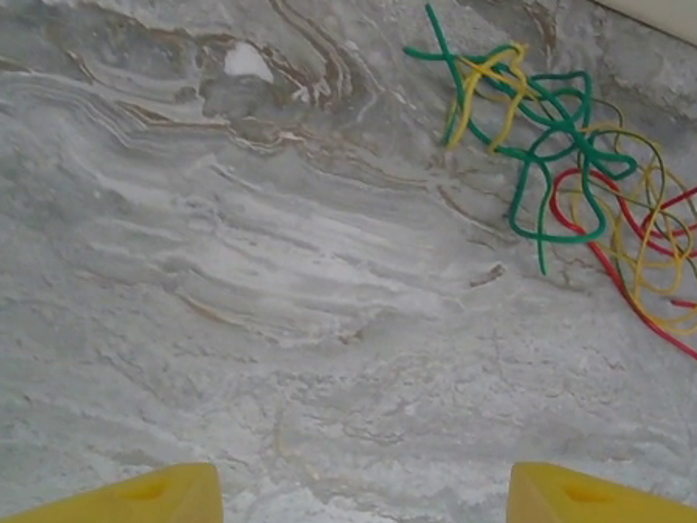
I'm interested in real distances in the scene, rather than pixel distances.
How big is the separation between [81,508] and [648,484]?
1.012 feet

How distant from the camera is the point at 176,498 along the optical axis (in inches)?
3.03

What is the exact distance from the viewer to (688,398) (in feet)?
1.105

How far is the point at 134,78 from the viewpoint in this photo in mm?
241

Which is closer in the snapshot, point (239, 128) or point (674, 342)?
point (239, 128)

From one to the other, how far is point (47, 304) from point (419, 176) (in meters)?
0.171

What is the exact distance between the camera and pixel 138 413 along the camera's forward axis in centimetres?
20.9

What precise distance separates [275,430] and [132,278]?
0.252ft

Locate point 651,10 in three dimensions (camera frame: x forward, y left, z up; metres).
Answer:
(0.390, -0.196, 0.163)

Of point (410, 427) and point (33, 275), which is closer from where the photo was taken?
point (33, 275)

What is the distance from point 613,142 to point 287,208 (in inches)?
8.74

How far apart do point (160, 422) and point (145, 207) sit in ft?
0.260

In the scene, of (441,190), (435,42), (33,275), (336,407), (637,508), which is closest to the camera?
(637,508)

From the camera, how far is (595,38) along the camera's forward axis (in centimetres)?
38.7

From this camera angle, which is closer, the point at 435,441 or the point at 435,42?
the point at 435,441

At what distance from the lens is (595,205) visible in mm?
320

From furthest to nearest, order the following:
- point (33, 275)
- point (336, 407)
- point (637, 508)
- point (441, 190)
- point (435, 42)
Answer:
point (435, 42), point (441, 190), point (336, 407), point (33, 275), point (637, 508)

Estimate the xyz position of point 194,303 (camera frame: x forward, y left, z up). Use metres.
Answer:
(0.228, 0.057, -0.016)

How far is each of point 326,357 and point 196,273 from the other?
0.061m

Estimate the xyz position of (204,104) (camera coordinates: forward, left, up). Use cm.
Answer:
(25.1, 5.9, 6.4)

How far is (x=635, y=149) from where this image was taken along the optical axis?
374mm

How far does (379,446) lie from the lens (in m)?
0.246

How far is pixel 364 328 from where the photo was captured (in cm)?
25.7
